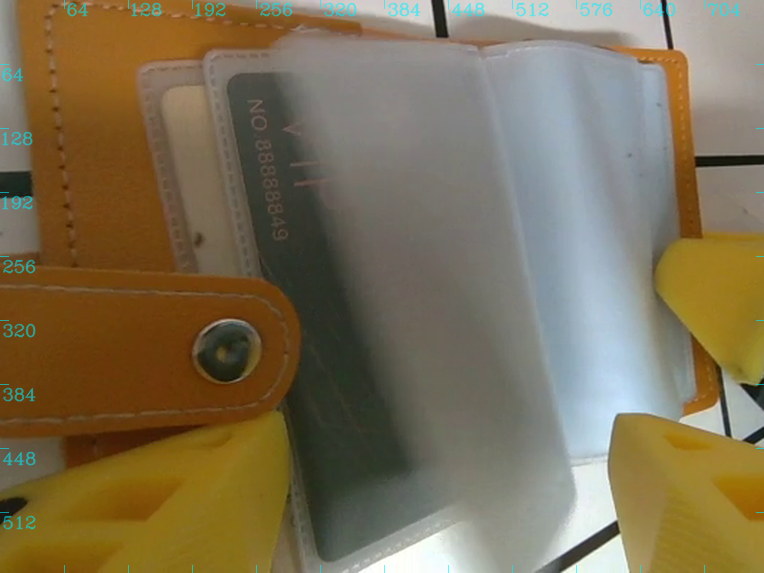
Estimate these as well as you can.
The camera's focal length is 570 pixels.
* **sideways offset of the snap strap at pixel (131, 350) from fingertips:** 4.2 cm left.
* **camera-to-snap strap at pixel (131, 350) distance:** 7.3 cm.
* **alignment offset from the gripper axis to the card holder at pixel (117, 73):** 5.3 cm left; 5.5 cm up.
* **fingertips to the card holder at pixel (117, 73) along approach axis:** 2.2 cm.
